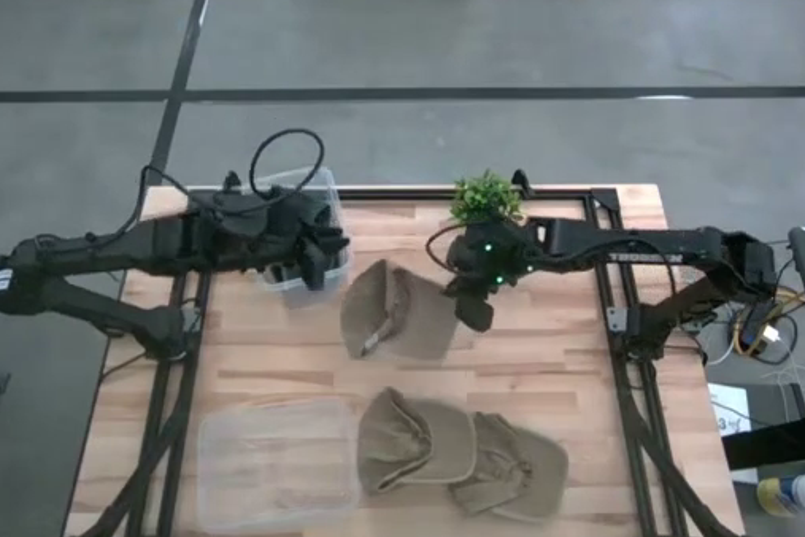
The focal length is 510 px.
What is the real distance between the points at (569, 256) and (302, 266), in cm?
37.0
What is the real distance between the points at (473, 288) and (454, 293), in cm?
5.9
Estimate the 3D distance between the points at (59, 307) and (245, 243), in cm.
34.2
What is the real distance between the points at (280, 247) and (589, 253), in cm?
43.0
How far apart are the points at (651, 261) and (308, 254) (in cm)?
46.7
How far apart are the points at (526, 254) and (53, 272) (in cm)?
64.0
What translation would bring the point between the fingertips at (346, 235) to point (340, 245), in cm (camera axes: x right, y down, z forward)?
-0.7, 1.6, -2.4
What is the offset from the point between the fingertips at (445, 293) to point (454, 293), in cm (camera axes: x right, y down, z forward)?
1.4, -0.2, -3.1
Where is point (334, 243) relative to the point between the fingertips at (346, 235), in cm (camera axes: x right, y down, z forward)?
-1.6, 1.4, -3.8
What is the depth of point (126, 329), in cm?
86.2
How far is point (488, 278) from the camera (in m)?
0.82
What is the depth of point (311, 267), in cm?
66.5
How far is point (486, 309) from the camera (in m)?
0.82
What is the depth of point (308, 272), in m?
0.67
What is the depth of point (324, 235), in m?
0.78
